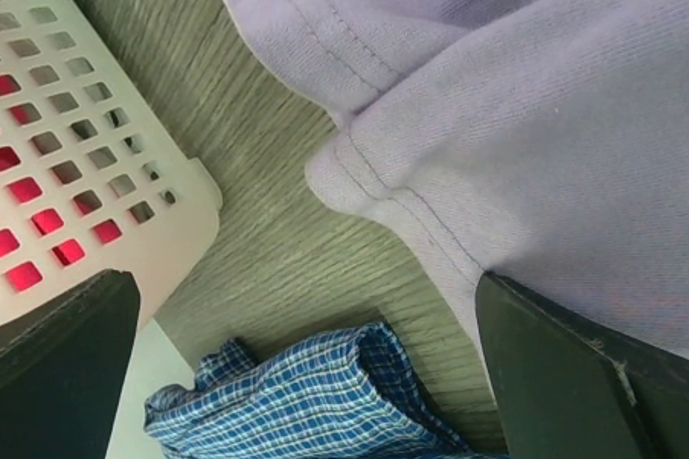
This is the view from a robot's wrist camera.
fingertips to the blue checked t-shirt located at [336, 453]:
3.8 inches
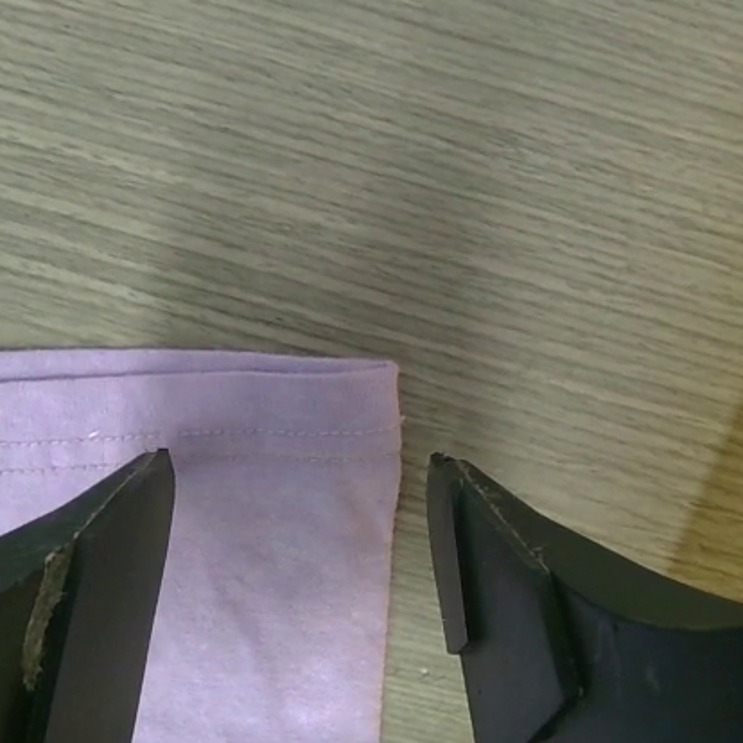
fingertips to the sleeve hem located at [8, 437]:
2.6 inches
